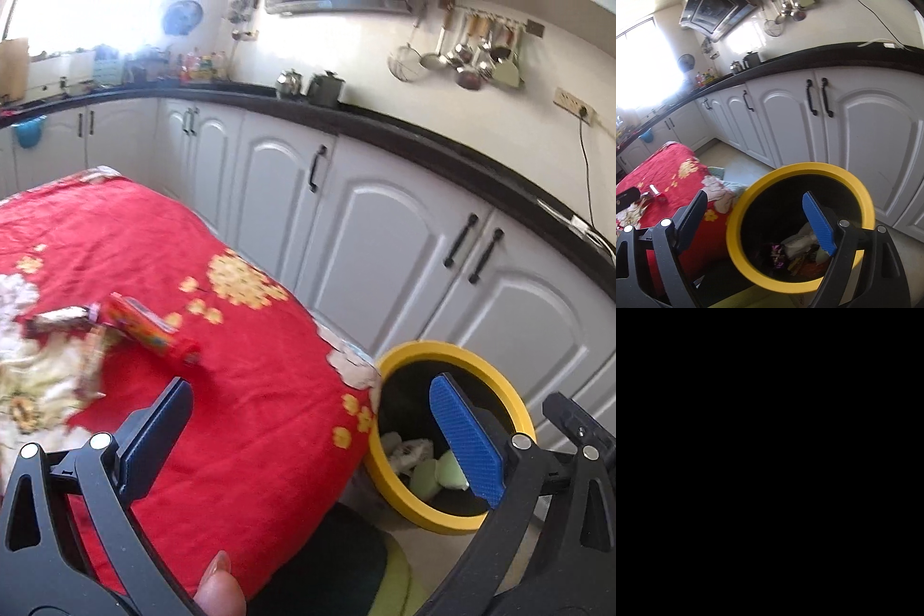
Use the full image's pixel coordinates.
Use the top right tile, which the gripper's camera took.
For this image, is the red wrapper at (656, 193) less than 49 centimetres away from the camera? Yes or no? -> Yes
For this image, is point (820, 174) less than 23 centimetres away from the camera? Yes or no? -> No
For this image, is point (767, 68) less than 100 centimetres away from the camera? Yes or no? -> Yes
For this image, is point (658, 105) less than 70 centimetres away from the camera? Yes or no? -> No
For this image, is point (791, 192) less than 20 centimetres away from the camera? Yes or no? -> No
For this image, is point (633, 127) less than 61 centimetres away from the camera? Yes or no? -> No
